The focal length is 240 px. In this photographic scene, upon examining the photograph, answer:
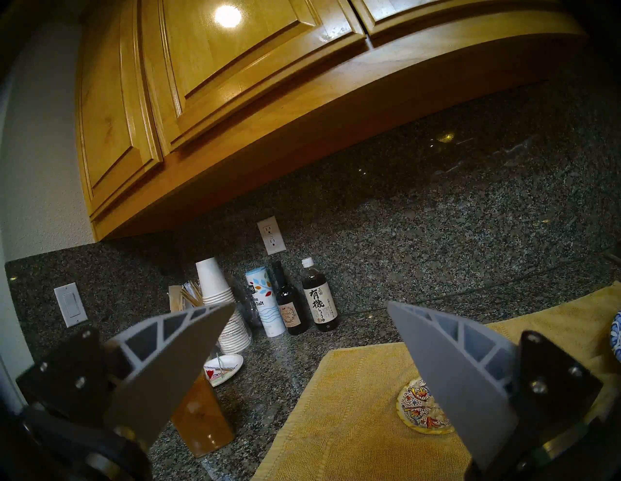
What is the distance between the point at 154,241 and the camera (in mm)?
822

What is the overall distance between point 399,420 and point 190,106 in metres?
0.610

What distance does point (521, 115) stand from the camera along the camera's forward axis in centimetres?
45.0

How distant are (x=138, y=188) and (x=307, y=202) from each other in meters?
0.440

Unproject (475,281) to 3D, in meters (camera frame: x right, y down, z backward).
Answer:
(0.420, 0.101, -0.558)

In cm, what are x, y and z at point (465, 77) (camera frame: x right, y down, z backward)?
(28.4, -29.8, -36.4)

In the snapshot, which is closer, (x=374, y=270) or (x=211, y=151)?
(x=211, y=151)

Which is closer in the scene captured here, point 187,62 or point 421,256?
point 187,62

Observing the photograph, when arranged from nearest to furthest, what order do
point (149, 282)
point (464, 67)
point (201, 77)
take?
point (464, 67), point (201, 77), point (149, 282)

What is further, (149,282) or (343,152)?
(149,282)

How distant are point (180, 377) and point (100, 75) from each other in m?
0.881

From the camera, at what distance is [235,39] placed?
35.2 cm

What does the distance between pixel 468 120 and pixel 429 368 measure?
632mm

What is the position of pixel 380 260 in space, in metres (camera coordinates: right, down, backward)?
(0.192, 0.051, -0.633)

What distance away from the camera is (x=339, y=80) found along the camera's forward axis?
13.08 inches

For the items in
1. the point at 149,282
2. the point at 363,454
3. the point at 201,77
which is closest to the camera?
the point at 363,454

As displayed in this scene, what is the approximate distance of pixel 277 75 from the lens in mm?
344

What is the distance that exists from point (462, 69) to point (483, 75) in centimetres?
8.5

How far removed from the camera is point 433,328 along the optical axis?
7.7 cm

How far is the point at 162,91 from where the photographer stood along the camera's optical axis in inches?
16.83

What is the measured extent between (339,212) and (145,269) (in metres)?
0.696

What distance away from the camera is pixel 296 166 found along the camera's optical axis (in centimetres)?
64.2

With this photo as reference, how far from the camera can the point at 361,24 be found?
0.294 metres
